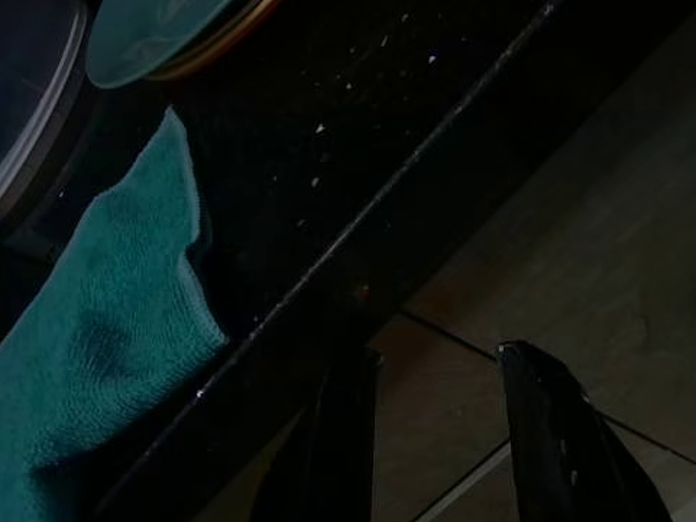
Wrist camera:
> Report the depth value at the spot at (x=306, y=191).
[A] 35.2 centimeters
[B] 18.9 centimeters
B
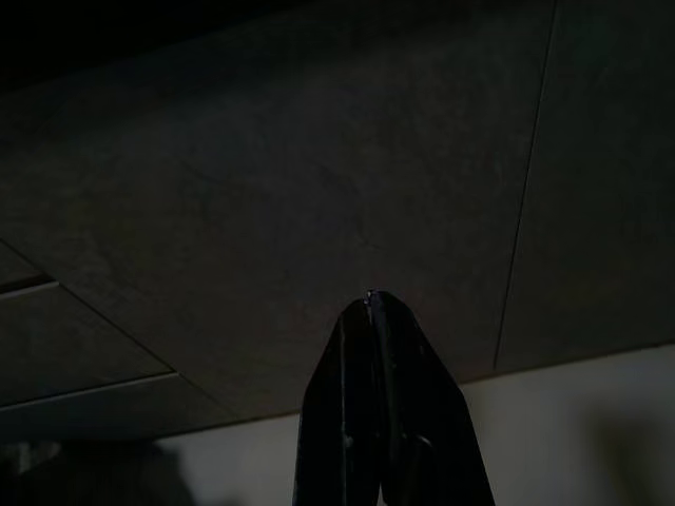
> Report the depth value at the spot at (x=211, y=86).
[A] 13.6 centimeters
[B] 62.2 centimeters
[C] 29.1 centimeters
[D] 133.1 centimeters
C
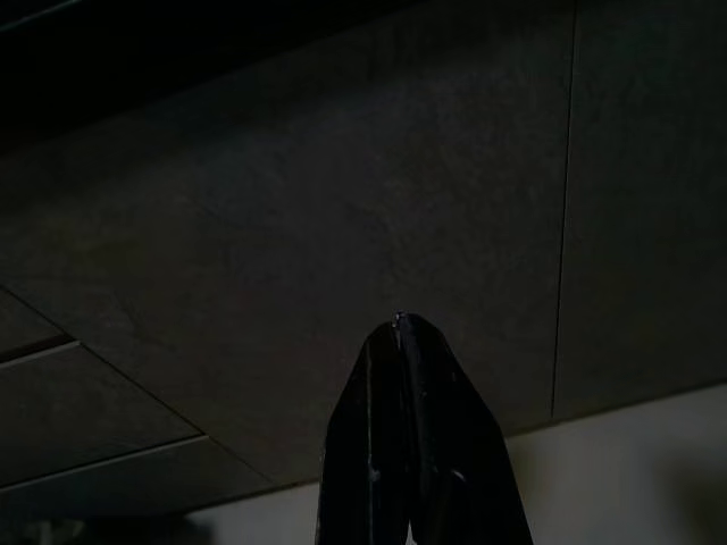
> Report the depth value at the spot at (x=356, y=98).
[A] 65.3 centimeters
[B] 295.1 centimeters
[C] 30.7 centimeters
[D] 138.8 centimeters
C
